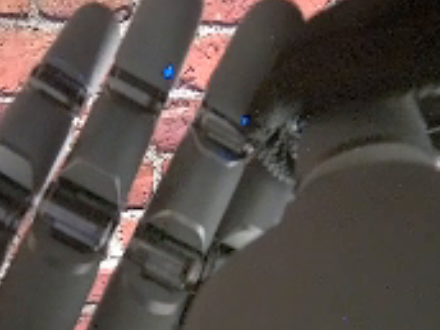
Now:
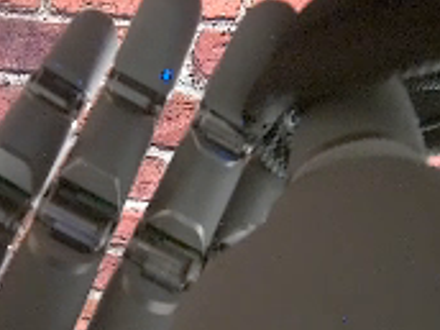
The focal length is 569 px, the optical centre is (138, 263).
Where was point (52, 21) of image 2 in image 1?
out of view
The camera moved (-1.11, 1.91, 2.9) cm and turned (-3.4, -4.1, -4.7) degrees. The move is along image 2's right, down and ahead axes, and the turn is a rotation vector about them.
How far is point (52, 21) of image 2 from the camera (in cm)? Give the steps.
Match in image 1: out of view, so can't triangulate
Depth ≈ 54.4 cm
